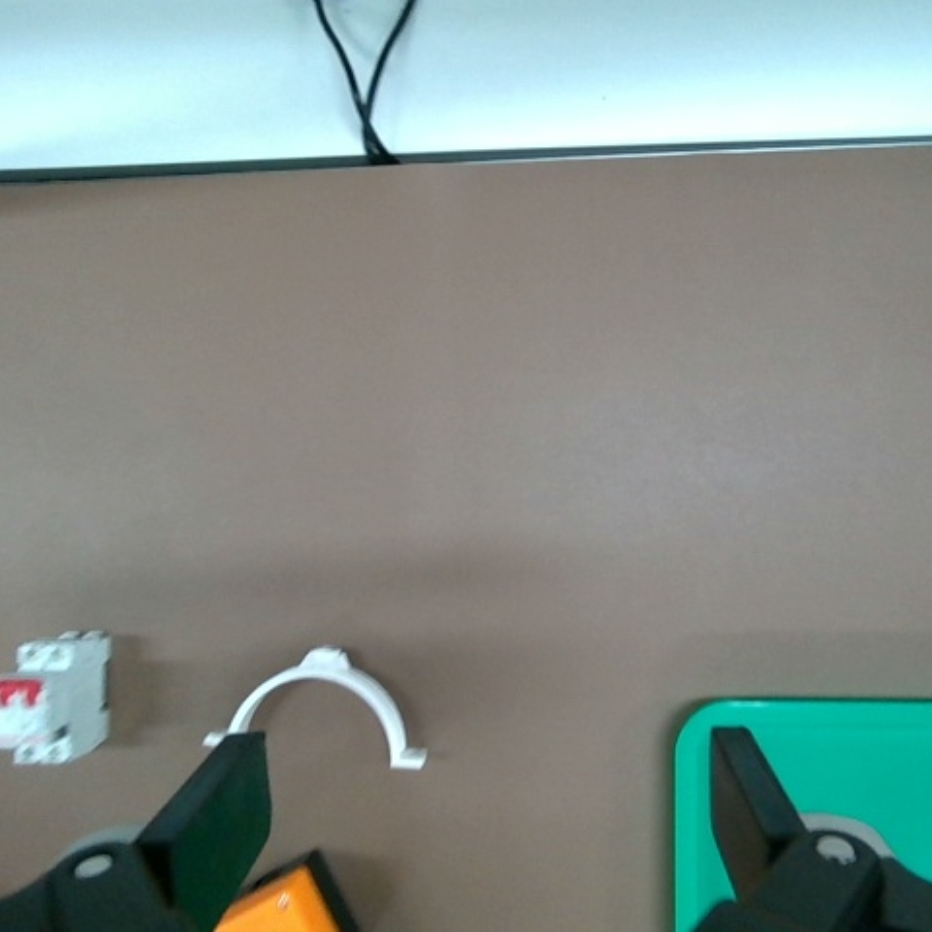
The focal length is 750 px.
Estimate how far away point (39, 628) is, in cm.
54.5
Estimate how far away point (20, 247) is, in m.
0.560
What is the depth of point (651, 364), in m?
0.542
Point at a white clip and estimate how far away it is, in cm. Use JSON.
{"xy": [325, 665], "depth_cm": 52.5}
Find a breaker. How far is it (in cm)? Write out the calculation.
Position in the image: (49, 707)
Endpoints: (48, 639), (48, 764)
Size in the image = 764 - 639 = 125 px
Actual size ≈ 8.0 cm
Distance = focal length · actual size / size in the image = 750 · 8.0 / 125 = 48.0 cm
